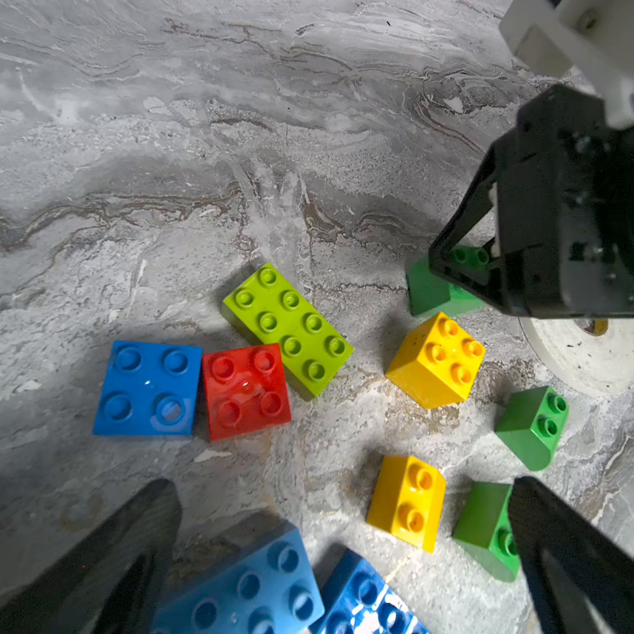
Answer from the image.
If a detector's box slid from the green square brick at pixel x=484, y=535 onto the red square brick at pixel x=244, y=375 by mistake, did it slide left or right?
left
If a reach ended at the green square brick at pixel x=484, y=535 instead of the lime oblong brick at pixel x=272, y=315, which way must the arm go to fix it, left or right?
left
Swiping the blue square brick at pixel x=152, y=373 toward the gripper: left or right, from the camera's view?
right
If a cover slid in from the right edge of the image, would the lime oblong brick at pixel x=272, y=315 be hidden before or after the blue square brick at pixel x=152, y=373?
before
